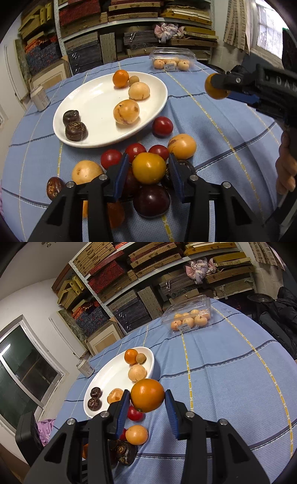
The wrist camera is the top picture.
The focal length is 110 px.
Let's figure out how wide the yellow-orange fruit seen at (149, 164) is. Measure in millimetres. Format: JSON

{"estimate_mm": 36}

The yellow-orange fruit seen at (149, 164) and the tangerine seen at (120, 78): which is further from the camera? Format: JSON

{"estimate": "tangerine"}

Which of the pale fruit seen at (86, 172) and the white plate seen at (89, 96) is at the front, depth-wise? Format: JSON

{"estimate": "pale fruit"}

